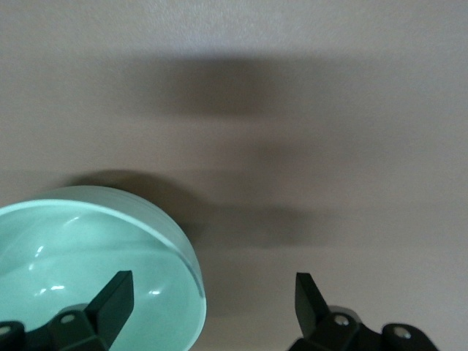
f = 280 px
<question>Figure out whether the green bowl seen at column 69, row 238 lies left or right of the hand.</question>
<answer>left</answer>
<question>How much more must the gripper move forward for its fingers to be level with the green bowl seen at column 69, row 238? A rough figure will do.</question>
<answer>roughly 3 centimeters</answer>
